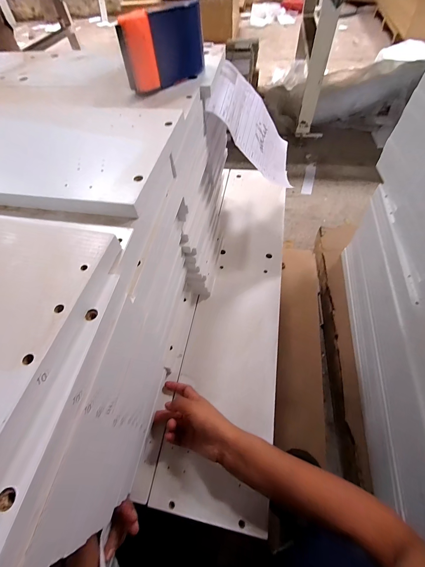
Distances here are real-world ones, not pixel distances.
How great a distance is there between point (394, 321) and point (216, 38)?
251.0 centimetres

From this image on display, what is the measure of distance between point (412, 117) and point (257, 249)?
1.460 feet

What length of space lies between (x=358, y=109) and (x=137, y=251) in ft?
6.700

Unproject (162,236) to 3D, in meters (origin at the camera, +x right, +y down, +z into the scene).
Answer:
(-0.056, -0.053, 0.284)

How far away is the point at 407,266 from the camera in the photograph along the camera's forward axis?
0.538 metres

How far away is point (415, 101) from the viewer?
54.8 cm

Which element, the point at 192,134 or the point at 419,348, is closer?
the point at 192,134

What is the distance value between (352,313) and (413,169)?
41.7 centimetres

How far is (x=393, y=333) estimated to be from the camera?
1.798 feet

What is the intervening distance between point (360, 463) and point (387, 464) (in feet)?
0.340

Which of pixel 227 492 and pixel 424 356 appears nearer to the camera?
pixel 227 492

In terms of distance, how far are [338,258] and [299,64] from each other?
6.520 feet

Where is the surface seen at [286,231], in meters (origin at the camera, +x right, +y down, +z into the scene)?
(0.354, -0.246, 1.199)

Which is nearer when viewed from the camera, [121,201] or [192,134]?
[121,201]

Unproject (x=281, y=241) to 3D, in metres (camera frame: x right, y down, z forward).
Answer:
(0.160, -0.098, 0.586)

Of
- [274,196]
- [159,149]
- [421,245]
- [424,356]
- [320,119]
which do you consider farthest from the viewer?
[320,119]

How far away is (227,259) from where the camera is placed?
1.901 ft

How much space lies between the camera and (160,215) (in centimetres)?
26.5

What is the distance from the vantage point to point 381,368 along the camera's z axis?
0.592 metres

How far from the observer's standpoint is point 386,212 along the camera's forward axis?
64.5 cm

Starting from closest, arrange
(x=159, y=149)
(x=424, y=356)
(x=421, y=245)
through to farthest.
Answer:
1. (x=159, y=149)
2. (x=424, y=356)
3. (x=421, y=245)

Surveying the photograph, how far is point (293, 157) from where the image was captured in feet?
4.990

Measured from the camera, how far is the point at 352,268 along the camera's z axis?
835 millimetres
